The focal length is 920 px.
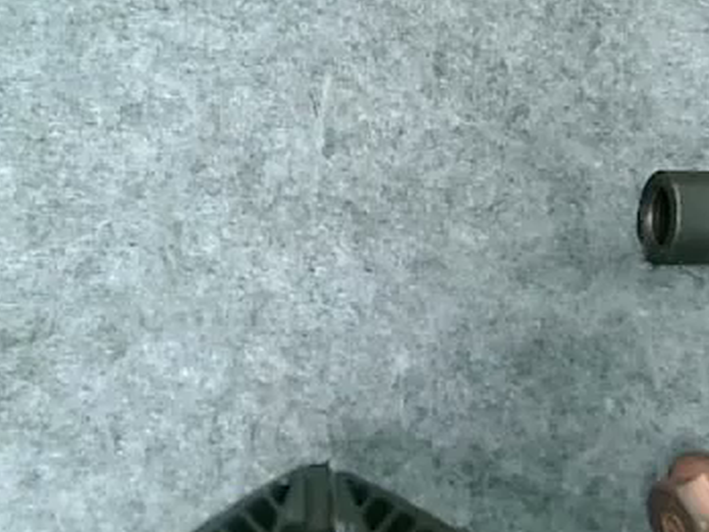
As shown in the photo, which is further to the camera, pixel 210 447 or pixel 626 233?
pixel 626 233

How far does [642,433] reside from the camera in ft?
0.550

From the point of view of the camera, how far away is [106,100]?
0.606ft

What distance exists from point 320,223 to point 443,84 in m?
0.041

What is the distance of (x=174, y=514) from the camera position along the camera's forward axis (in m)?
0.155

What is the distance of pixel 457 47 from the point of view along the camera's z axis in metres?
0.197

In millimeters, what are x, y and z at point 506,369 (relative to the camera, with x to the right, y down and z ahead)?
(28, 19, 170)

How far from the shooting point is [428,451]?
0.163m

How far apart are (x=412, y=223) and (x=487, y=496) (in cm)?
5.4

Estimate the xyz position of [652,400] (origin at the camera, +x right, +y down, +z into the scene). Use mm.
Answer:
(56, 25, 170)

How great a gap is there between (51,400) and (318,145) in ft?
0.229

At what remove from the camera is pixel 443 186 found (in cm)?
18.4

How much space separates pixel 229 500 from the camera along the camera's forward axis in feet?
0.515

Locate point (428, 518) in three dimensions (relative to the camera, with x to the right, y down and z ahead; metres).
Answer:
(0.009, 0.032, 0.115)

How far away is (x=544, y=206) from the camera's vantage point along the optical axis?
184 millimetres

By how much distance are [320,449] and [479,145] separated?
0.070 metres

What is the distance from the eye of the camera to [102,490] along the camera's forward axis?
0.512 ft

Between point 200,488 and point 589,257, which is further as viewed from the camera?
point 589,257

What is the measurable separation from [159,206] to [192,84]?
2.7cm

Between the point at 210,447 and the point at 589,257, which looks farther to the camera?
the point at 589,257

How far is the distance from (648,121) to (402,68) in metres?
0.053
